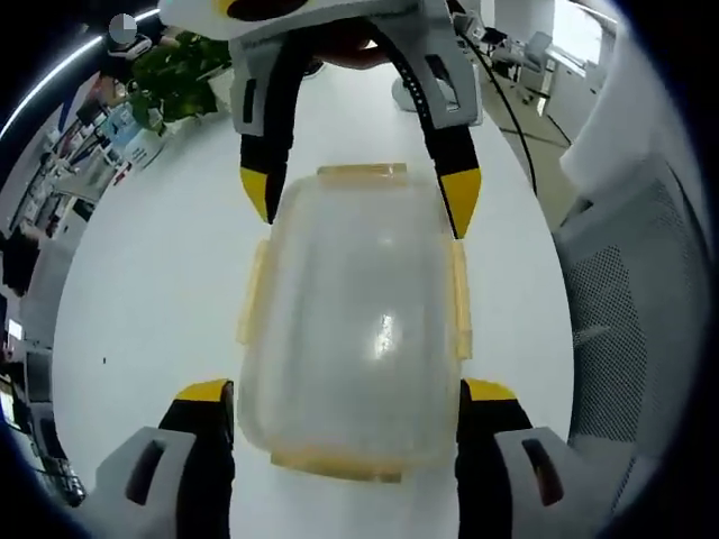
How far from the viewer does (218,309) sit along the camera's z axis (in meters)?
0.20

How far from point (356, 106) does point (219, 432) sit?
424mm

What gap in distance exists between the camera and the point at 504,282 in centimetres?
17.7

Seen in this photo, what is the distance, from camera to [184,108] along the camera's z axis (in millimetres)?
331

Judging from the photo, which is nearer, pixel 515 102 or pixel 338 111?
pixel 338 111

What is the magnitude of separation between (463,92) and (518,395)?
0.20 m

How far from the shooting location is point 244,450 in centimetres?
14.3

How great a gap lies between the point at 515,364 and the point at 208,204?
1.262 feet

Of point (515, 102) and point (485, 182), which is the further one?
point (515, 102)

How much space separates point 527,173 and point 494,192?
5.054 feet

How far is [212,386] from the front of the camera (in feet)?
0.27

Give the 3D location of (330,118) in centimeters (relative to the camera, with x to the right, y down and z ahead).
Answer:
(-3.8, -23.8, 31.3)

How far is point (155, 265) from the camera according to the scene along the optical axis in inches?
9.58

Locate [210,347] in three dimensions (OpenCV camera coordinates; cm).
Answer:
(-13.6, 7.1, 18.6)

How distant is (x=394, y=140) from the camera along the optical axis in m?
0.27

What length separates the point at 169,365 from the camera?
0.596 ft

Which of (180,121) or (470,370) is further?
(180,121)
